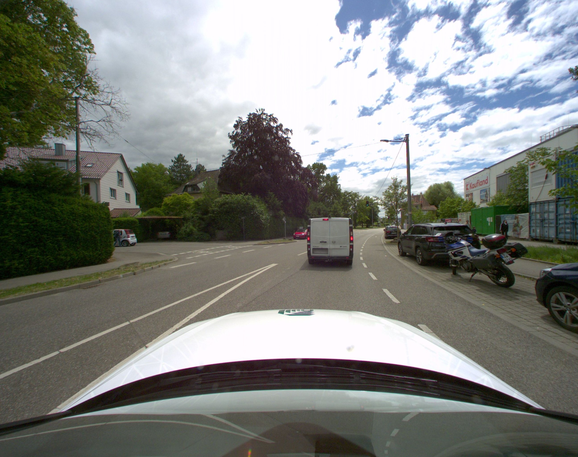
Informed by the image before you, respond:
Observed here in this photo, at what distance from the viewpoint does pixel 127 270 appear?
8.28 metres

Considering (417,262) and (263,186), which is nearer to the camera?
(417,262)

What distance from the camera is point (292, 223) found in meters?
36.3

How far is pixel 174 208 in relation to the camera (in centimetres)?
2773

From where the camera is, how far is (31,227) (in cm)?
832

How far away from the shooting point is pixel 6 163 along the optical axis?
990cm

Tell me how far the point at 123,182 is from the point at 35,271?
2799 cm

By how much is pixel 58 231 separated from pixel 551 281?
49.6ft

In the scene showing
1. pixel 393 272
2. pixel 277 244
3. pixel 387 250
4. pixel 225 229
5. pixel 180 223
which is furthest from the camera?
pixel 180 223

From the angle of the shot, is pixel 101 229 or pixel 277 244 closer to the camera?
pixel 101 229

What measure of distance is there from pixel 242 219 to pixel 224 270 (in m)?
18.5

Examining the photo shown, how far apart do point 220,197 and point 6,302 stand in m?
23.0

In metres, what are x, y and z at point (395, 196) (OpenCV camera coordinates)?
(9.66, -2.85, 20.46)

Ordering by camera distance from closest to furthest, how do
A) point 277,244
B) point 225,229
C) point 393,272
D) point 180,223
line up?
point 393,272 → point 277,244 → point 225,229 → point 180,223

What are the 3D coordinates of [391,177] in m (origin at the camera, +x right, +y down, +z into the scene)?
(9.16, -4.53, 20.10)

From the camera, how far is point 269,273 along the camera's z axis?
7.23 m

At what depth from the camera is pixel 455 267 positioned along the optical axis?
7.20 meters

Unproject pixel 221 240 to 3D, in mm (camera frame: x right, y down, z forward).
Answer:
(-8410, 1516, 25542)

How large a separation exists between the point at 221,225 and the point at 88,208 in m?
15.4

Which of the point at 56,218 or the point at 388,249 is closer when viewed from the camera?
the point at 56,218

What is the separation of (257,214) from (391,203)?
15.2m

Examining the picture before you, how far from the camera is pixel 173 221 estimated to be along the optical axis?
28.5m

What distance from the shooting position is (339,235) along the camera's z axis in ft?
27.6
